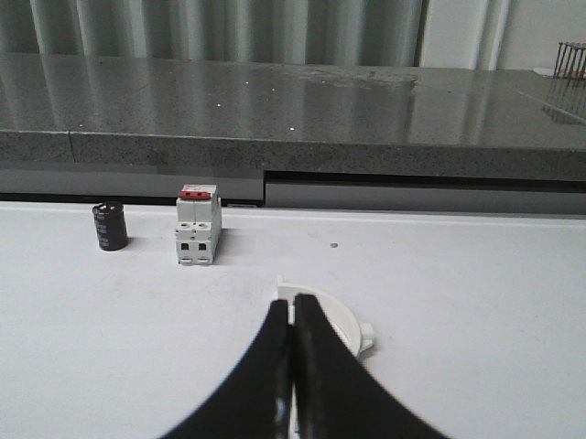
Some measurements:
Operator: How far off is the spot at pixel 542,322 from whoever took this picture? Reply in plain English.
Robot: Along the camera's viewing axis, the spot at pixel 542,322 is 40.4 centimeters out.
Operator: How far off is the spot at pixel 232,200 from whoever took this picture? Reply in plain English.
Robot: Along the camera's viewing axis, the spot at pixel 232,200 is 58.9 centimeters out.
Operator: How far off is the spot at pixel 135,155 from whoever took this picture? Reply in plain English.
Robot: Along the camera's viewing axis, the spot at pixel 135,155 is 54.0 centimeters out.
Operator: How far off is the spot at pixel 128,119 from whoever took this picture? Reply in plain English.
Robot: Along the camera's viewing axis, the spot at pixel 128,119 is 59.0 centimeters out.
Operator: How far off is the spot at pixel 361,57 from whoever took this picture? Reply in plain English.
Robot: Along the camera's viewing axis, the spot at pixel 361,57 is 111.9 centimeters out.
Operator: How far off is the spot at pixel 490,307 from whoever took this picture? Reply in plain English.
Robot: Along the camera's viewing axis, the spot at pixel 490,307 is 42.0 centimeters out.
